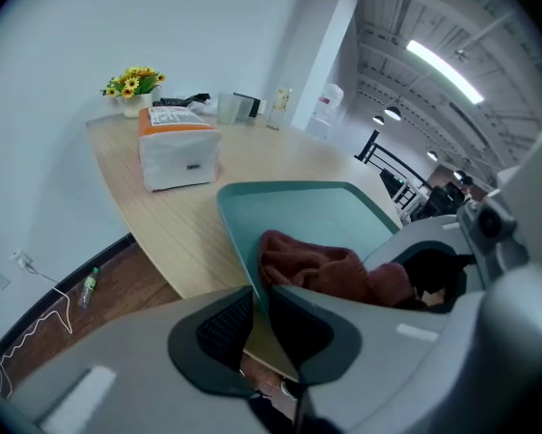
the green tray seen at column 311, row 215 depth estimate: 213mm
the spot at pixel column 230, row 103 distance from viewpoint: 385mm
